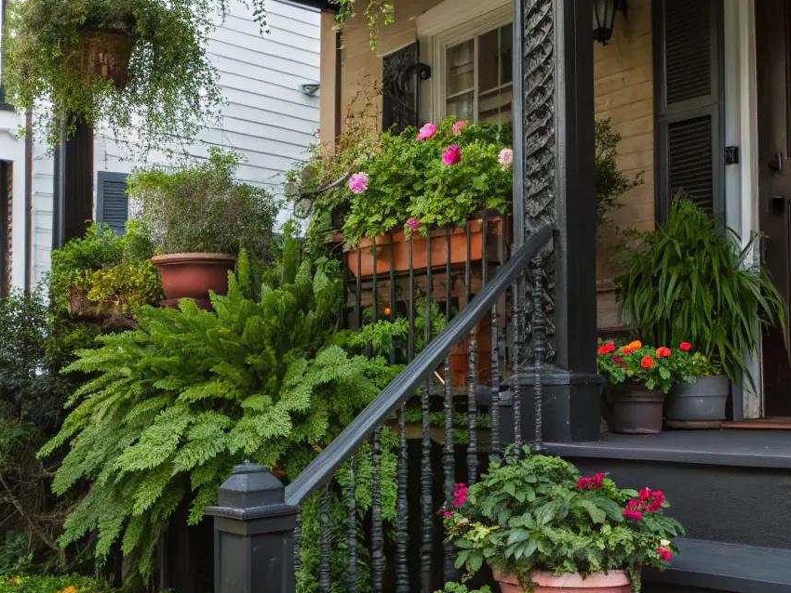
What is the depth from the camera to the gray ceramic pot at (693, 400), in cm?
349.6
